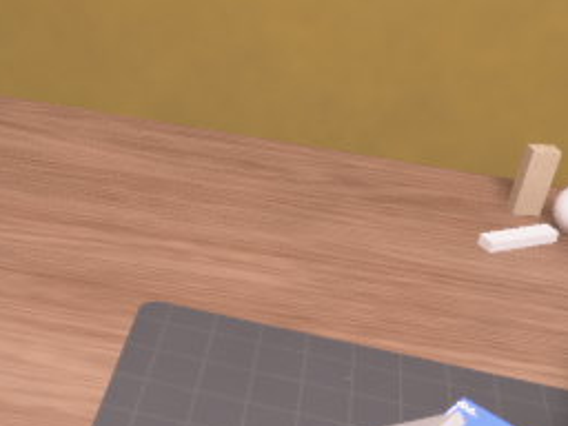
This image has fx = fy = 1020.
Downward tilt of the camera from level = 28 deg
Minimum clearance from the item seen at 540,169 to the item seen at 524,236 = 24 mm
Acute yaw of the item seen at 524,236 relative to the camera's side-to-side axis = 30 deg
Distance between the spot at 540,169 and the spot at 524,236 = 59 mm
